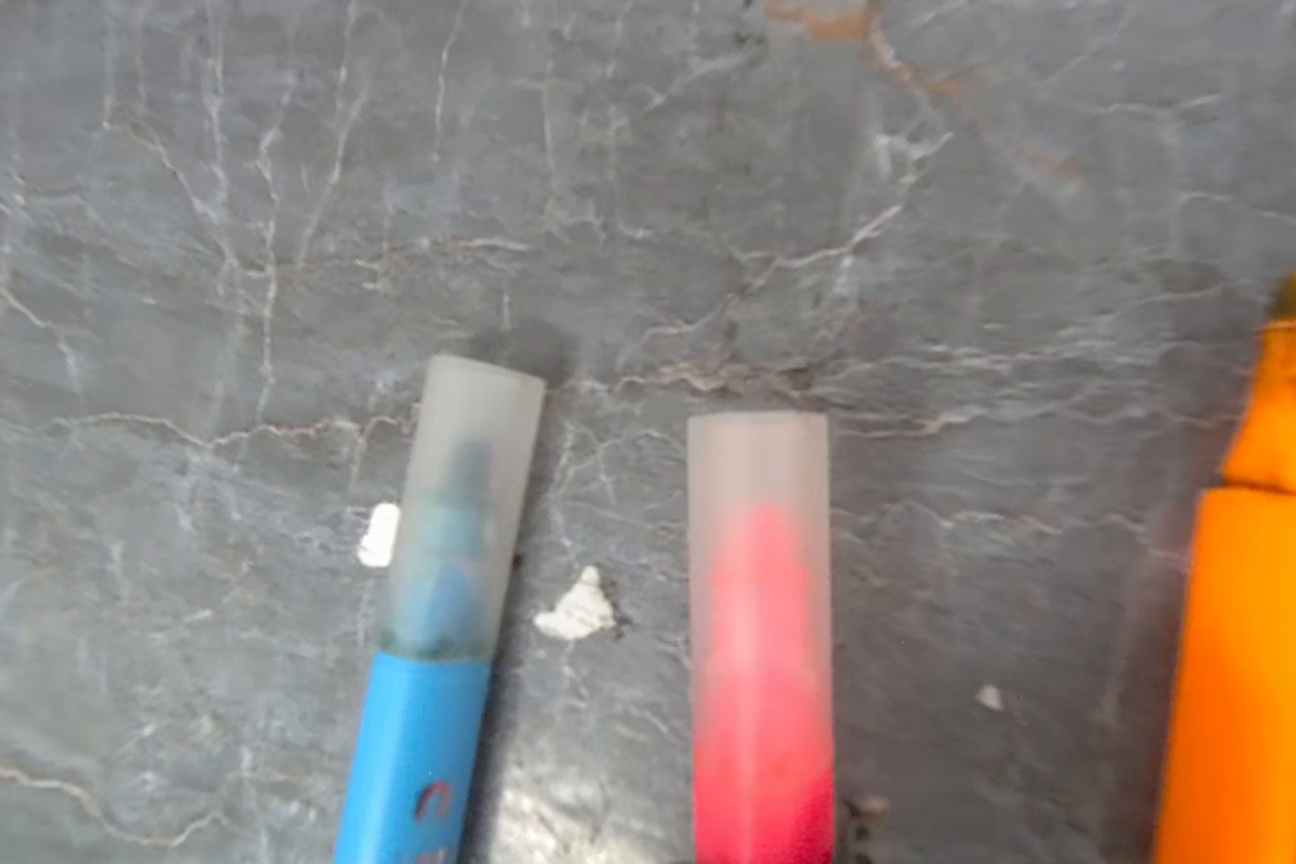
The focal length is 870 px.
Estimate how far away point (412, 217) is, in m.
0.128
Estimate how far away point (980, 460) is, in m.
0.115
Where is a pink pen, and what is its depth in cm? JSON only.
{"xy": [765, 802], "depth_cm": 8.9}
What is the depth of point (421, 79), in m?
0.130
